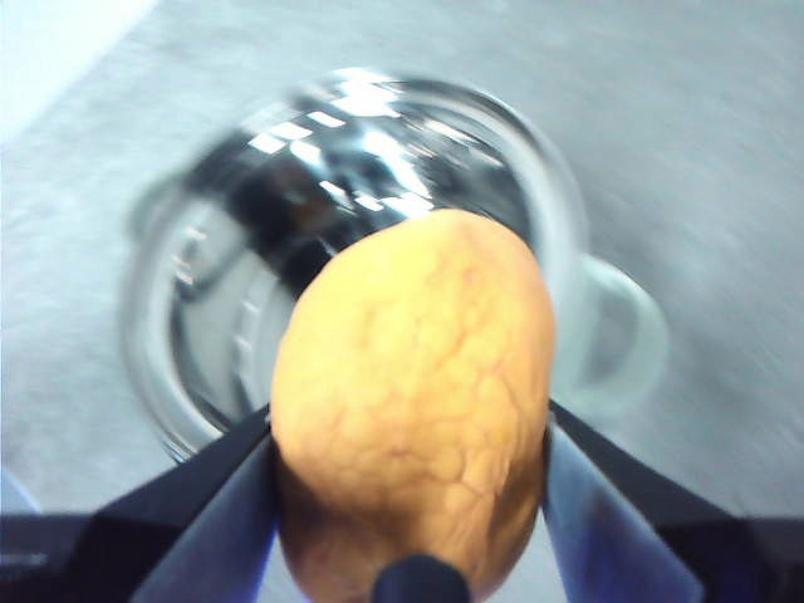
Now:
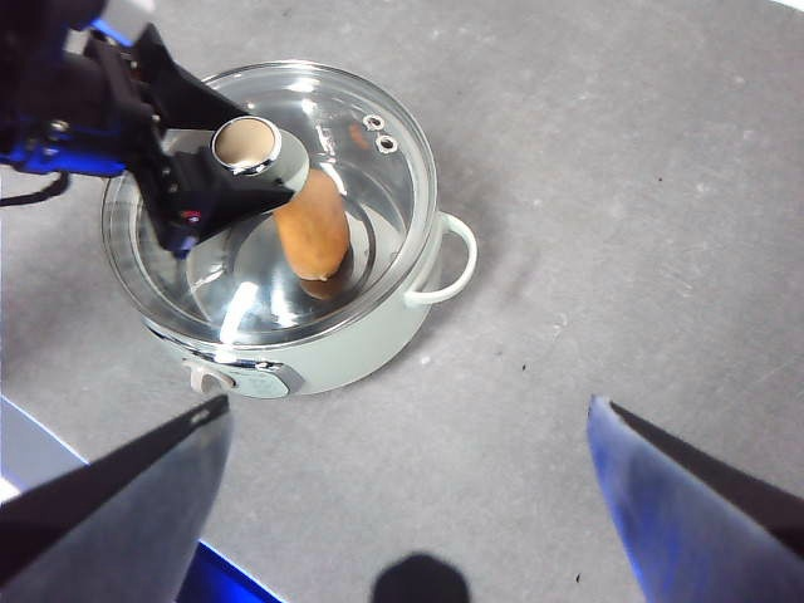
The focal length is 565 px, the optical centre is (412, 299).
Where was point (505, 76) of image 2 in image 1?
[664, 75]
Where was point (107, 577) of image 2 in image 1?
on the gripper
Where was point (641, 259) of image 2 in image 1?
out of view
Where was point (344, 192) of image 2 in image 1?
hidden
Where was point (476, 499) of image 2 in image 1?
out of view
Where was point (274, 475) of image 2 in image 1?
out of view
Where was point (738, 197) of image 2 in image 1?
out of view
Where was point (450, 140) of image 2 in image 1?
[591, 163]
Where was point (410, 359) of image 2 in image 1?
hidden
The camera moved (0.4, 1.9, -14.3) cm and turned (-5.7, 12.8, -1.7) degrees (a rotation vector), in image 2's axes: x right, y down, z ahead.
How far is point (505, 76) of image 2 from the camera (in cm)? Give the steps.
Match in image 1: (664, 75)
Lens distortion: small
Corrected for the turn = (664, 75) rotated by (5.7, -12.8, 1.7) degrees = (539, 32)
Disparity in y = 32 − 76 = -44 px
Pixels from centre = 32 − 299 = -267 px
Depth = (focal length × move down − pixels from centre × move ahead) ÷ disparity = (565 × 1.9 − (-267) × (-14.3)) ÷ (-44) = (1073.5 − 3818.1) ÷ (-44) = -2744.6 ÷ (-44) = 62.4 cm
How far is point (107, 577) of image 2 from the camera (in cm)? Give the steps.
Match in image 1: it moves with the camera, so can't triangulate
Depth ≈ 8.4 cm
